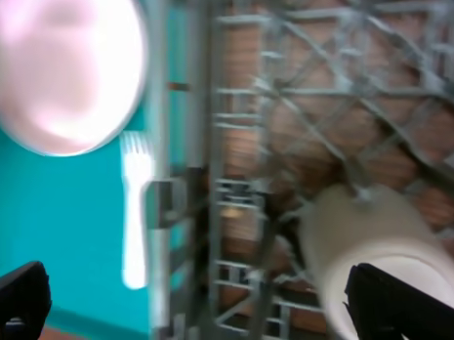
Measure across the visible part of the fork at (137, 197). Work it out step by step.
Physical size ~ 15.5 cm
Edges: (137, 132), (139, 287)
Size in pixels = sqrt((139 - 137)**2 + (287 - 132)**2) = 155 px
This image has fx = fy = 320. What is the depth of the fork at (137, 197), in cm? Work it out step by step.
Distance from the camera = focal length * physical size / size in pixels = 320 * 15.5 / 155 = 32.0 cm
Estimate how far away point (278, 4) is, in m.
0.224
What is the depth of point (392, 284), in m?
0.076
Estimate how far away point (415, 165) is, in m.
0.220
